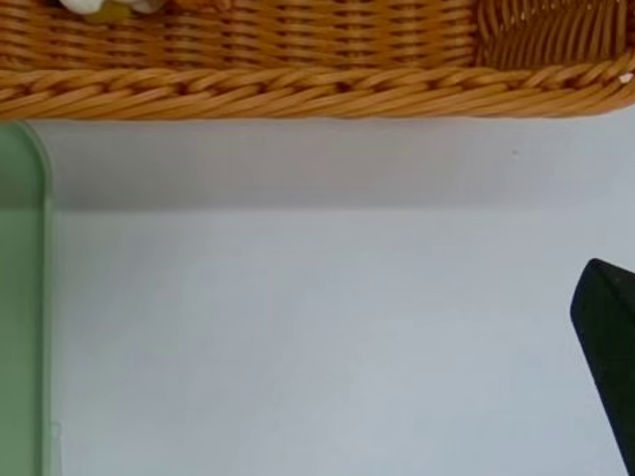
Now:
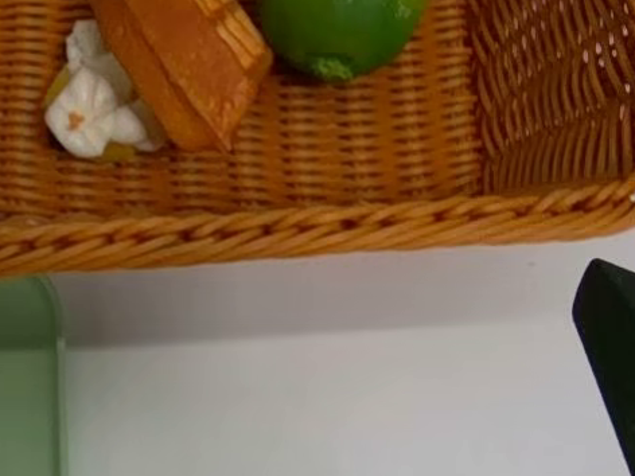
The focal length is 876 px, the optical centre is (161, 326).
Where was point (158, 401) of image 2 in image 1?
[141, 267]
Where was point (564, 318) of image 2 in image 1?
[542, 208]
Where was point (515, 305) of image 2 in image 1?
[496, 193]
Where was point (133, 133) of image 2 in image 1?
out of view
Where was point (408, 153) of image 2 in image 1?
[403, 33]
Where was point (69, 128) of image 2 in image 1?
out of view
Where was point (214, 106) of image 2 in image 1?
out of view
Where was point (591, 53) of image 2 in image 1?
out of view
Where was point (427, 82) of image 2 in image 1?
out of view
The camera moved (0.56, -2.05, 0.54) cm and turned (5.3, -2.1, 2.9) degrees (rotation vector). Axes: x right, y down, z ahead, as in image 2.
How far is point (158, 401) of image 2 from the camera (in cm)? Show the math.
Match in image 1: (141, 267)
Lens distortion: small
With the camera's turn undone = (141, 267) rotated by (-5.3, 2.1, -2.9) degrees = (172, 348)
Parallax in y = 348 − 401 = -53 px
Pixels from centre = 348 − 326 = 22 px
Depth = (focal length × move down − pixels from centre × move ahead) ÷ parallax = (876 × (-2.05) − 22 × 0.54) ÷ (-53) = (-1795.8 − 11.88) ÷ (-53) = -1807.68 ÷ (-53) = 34.1 cm
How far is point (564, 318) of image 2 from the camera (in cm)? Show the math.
Match in image 1: (542, 208)
Lens distortion: small
With the camera's turn undone = (542, 208) rotated by (-5.3, 2.1, -2.9) degrees = (573, 268)
Parallax in y = 268 − 318 = -50 px
Pixels from centre = 268 − 326 = -58 px
Depth = (focal length × move down − pixels from centre × move ahead) ÷ parallax = (876 × (-2.05) − (-58) × 0.54) ÷ (-50) = (-1795.8 − (-31.32)) ÷ (-50) = -1764.48 ÷ (-50) = 35.3 cm
